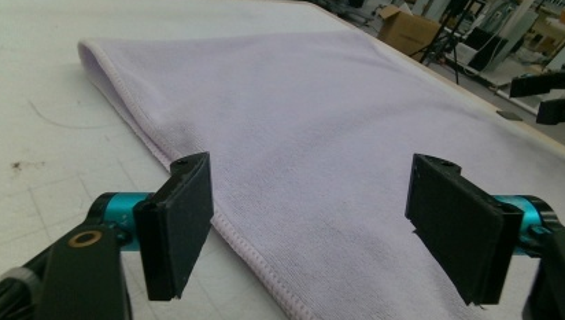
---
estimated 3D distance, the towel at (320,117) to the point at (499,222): 20 cm
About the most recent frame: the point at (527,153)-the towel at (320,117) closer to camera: the towel at (320,117)
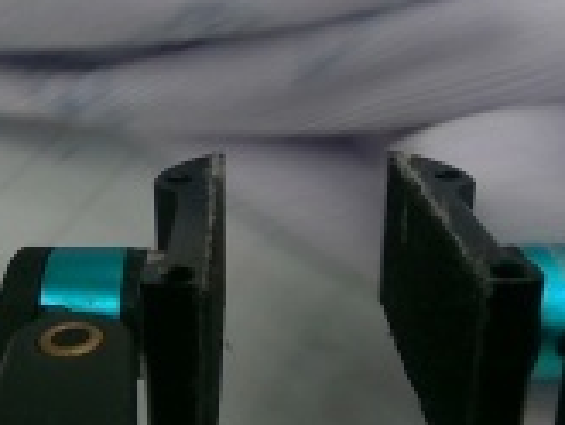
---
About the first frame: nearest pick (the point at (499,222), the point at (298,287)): the point at (499,222)
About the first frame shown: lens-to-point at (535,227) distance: 7 cm
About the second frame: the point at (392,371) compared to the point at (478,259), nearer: the point at (478,259)
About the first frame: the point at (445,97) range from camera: 40 cm
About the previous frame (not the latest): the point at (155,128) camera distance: 19 cm
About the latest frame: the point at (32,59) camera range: 18 cm
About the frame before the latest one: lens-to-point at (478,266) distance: 7 cm
